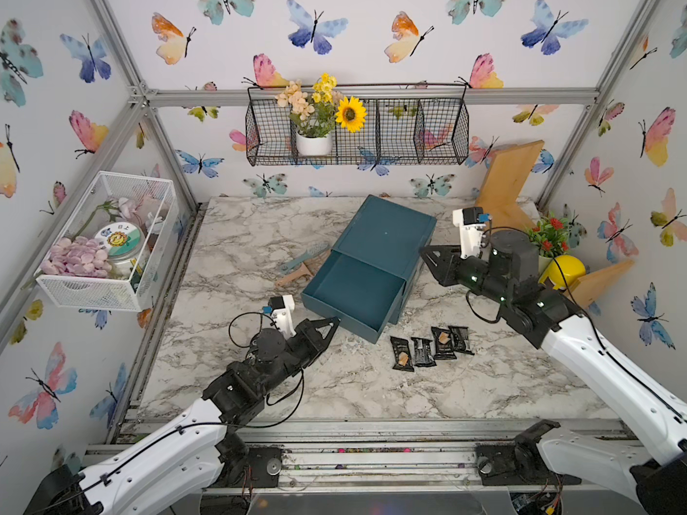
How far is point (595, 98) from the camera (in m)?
0.947
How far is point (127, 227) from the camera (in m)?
0.683
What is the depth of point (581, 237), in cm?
106.8
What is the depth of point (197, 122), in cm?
103.0
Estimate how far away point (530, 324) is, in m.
0.536
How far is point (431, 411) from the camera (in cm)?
82.7
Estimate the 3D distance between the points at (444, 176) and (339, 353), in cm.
65.5
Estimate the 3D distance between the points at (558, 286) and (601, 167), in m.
0.380
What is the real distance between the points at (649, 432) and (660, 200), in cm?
56.7
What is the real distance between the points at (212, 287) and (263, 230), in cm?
24.0
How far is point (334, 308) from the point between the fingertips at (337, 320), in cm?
4.1
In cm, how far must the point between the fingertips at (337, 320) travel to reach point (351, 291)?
7.5
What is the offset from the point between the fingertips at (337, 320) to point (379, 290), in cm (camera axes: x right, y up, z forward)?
8.9, 5.9, 3.3
